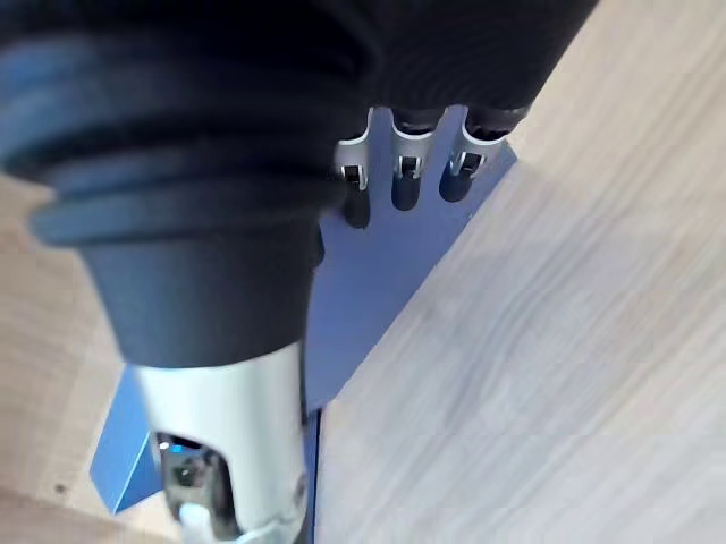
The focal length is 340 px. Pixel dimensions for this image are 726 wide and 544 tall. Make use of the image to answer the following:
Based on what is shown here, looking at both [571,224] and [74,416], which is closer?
[571,224]

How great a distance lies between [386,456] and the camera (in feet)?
0.953

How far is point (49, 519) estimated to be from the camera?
0.428m

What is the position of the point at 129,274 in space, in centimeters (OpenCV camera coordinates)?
(-3.4, -0.2, 5.2)

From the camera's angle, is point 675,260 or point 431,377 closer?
point 675,260

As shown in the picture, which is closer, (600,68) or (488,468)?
(488,468)

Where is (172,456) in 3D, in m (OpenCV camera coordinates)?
(-0.033, 0.031, 0.062)

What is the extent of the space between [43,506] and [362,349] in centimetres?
48.8

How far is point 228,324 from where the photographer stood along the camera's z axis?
0.182ft

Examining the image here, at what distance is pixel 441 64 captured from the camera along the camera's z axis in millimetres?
61

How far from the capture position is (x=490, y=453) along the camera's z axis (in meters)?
0.198

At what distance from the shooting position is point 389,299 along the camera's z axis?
0.290 m

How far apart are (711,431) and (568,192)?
162mm

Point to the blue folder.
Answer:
[374, 273]

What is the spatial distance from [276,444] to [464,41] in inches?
3.12

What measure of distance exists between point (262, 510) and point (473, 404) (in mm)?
188

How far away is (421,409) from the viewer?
10.70 inches

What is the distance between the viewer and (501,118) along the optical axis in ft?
0.337
